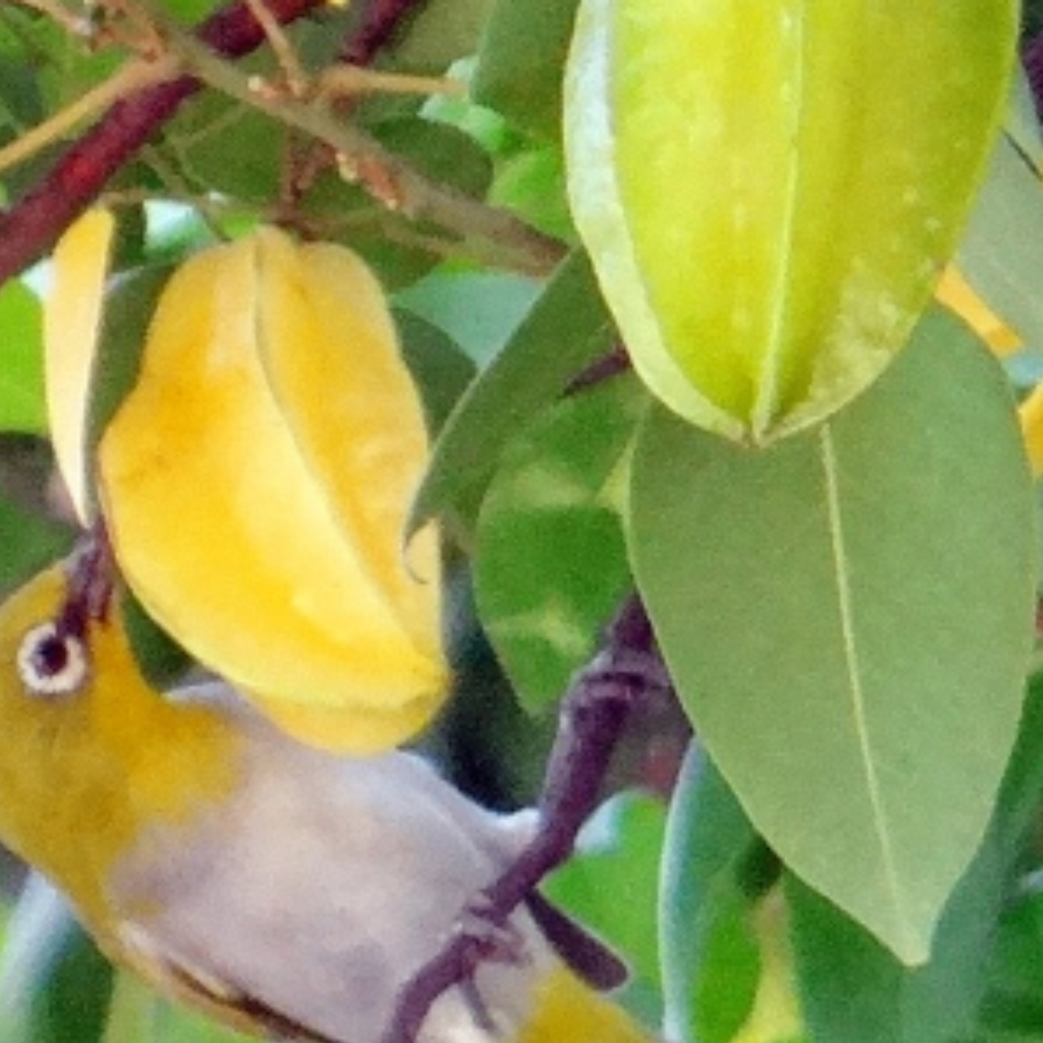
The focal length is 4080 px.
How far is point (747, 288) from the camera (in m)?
0.328
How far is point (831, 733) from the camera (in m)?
0.376
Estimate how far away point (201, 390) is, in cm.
42.6
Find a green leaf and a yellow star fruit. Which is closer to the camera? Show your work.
Green leaf: pixel (855, 621), depth ~ 37.8 cm
Yellow star fruit: pixel (281, 488), depth ~ 41.9 cm
Depths: 37.8 < 41.9
Answer: green leaf
